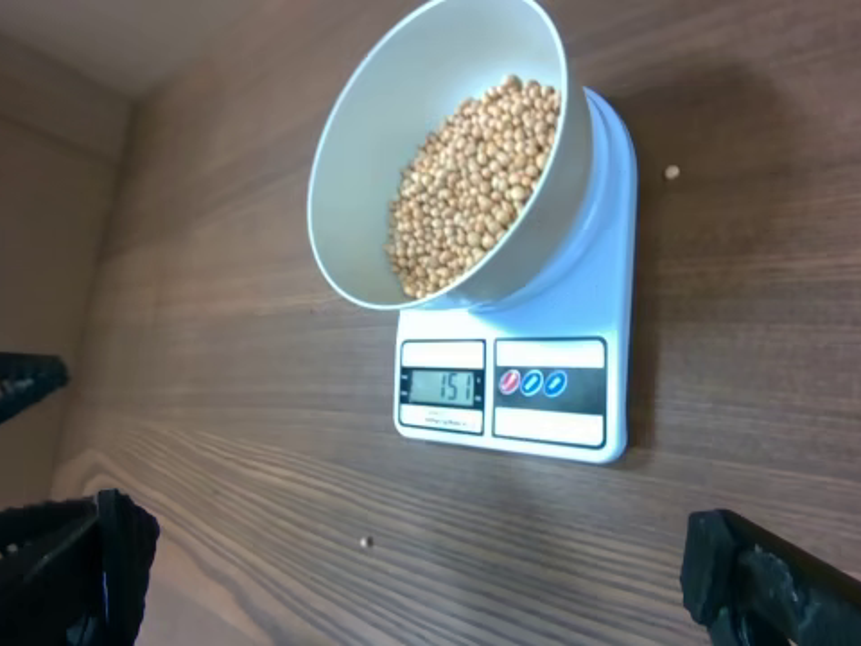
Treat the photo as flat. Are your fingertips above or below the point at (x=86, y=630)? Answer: above
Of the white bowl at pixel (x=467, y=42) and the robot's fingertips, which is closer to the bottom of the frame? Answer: the robot's fingertips
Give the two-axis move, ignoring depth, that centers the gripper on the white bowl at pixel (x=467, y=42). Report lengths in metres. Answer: right by 0.025m, then up by 0.079m
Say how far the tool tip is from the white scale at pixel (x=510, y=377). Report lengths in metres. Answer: roughly 0.234m
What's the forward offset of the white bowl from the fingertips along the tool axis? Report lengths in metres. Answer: roughly 0.289m
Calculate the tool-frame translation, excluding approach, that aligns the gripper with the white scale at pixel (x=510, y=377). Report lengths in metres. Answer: right by 0.049m, then down by 0.091m
